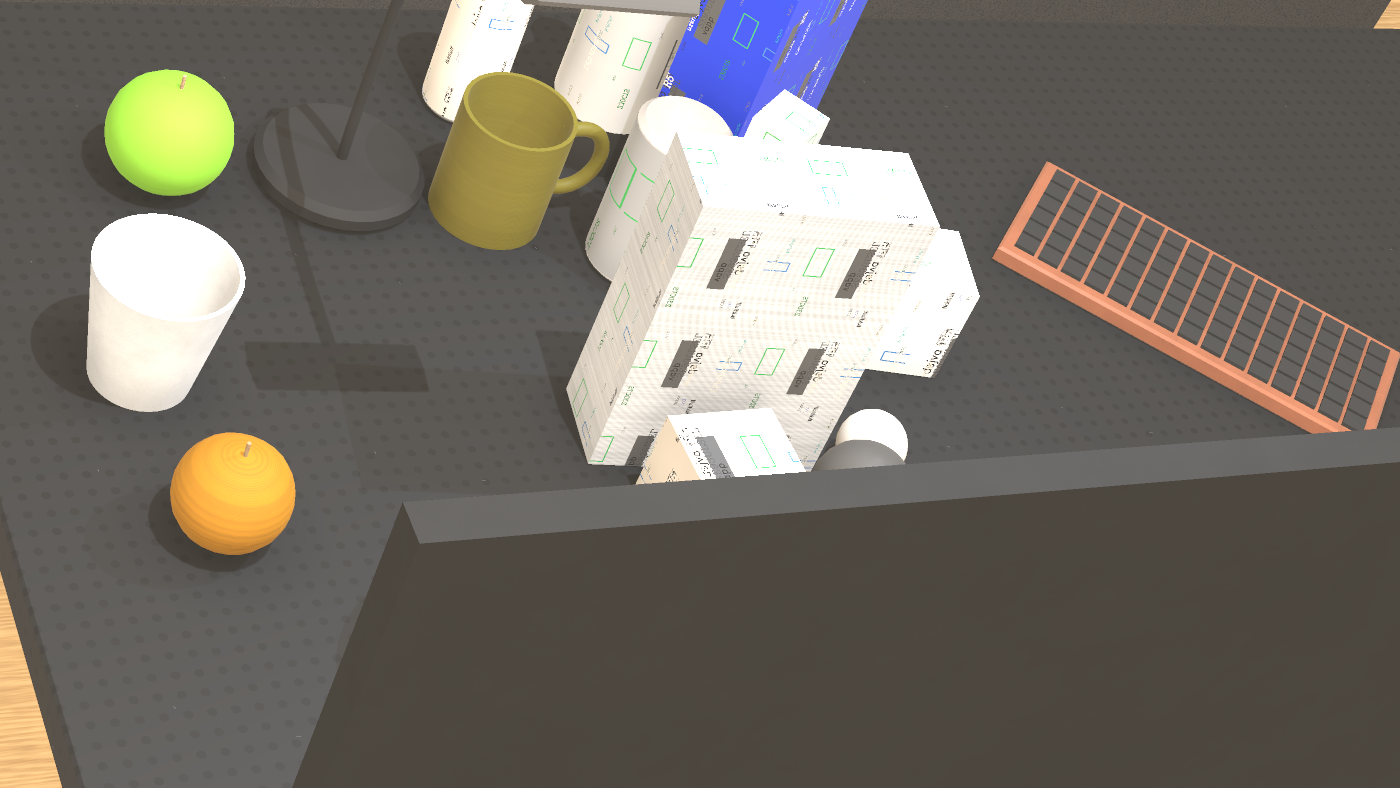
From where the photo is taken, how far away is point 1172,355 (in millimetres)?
1978

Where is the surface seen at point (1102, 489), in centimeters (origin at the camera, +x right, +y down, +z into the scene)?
(16.7, 4.0, 114.1)

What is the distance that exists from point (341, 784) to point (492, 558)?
0.14 meters

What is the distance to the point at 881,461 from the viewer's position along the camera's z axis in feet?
5.56

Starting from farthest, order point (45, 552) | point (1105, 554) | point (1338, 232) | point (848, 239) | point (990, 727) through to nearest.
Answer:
point (1338, 232), point (848, 239), point (45, 552), point (990, 727), point (1105, 554)

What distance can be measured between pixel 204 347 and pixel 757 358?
0.33 metres

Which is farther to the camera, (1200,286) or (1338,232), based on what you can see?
(1338,232)

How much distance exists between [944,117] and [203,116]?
633 millimetres

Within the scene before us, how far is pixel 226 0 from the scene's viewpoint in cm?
215.7

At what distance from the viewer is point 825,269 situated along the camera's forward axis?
63.96 inches

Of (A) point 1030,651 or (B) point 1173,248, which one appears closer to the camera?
(A) point 1030,651

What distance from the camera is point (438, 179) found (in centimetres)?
181.0

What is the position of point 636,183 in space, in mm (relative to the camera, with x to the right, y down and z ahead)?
(-41, -136, 1777)

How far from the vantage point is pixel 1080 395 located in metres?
1.92

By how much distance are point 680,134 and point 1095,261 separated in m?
0.51

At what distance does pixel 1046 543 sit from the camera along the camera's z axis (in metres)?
1.16

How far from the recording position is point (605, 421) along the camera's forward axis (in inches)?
66.14
